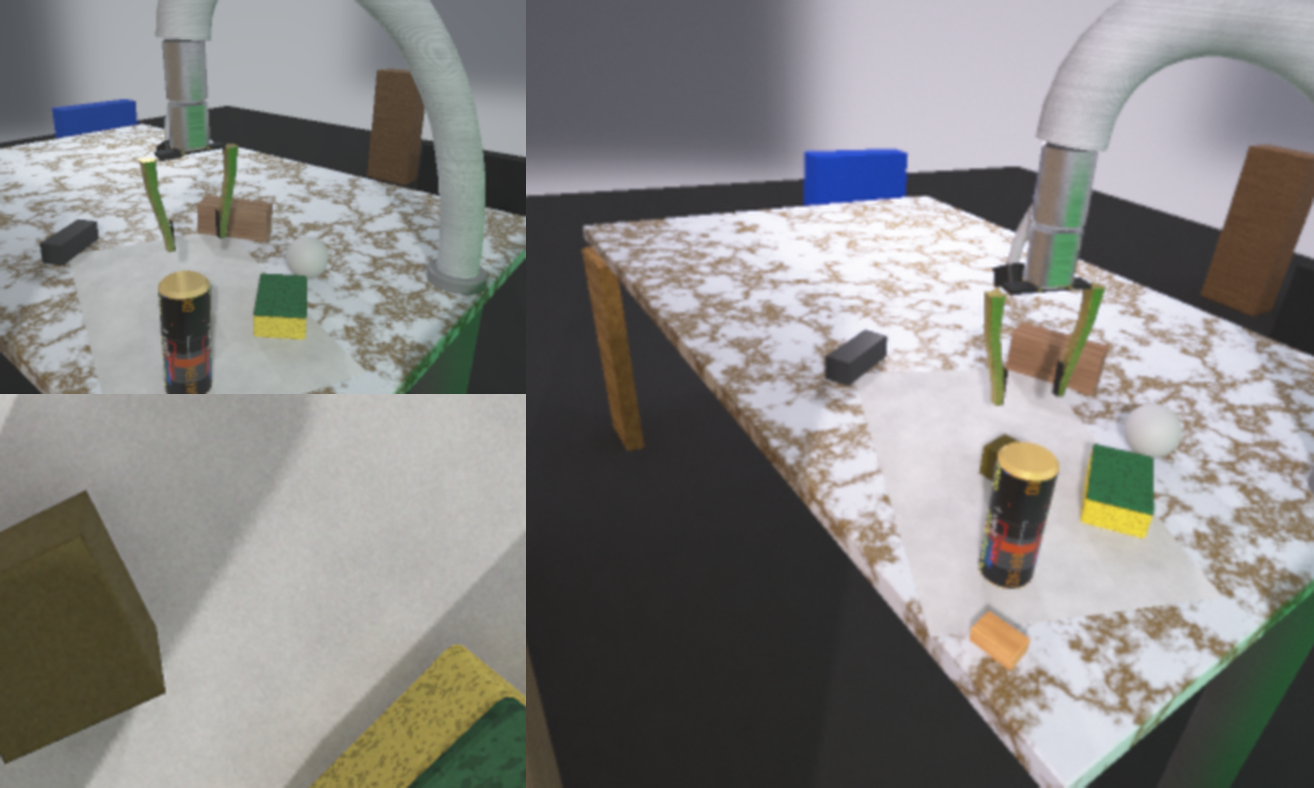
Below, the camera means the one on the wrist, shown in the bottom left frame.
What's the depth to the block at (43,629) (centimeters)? Roughly 16.7 cm
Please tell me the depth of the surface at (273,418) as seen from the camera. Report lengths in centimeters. Roughly 20.2 cm
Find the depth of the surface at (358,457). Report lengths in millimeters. Roughly 209 mm
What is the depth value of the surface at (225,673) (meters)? Roughly 0.222 m
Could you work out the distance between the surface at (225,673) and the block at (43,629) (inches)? Roughly 2.6 in
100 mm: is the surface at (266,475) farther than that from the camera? Yes
